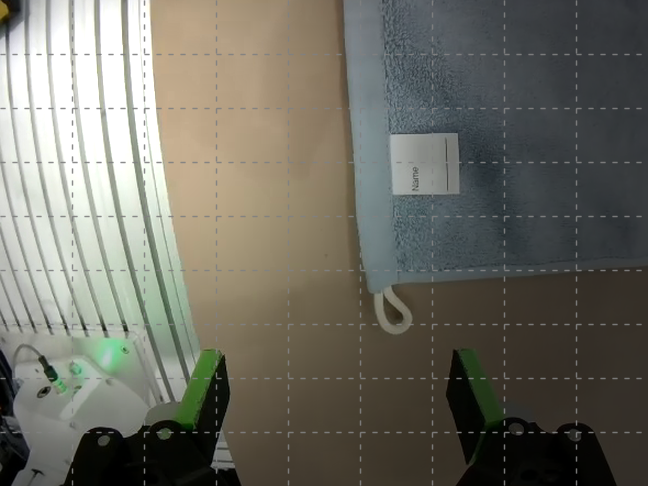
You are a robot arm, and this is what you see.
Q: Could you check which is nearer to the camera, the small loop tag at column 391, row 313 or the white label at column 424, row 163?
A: the white label
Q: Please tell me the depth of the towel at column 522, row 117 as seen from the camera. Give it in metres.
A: about 0.187 meters
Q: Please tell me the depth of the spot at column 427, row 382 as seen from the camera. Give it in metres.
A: about 0.251 meters
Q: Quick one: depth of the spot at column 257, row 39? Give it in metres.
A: about 0.174 meters
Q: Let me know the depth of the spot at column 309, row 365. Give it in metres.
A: about 0.244 meters
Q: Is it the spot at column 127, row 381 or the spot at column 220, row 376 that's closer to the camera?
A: the spot at column 220, row 376
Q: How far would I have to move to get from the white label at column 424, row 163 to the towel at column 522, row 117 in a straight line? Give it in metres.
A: about 0.061 meters
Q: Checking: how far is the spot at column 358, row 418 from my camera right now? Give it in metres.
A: about 0.263 meters
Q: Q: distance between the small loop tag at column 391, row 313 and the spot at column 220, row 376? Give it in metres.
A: about 0.132 meters
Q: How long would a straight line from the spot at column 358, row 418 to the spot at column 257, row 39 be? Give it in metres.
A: about 0.246 meters
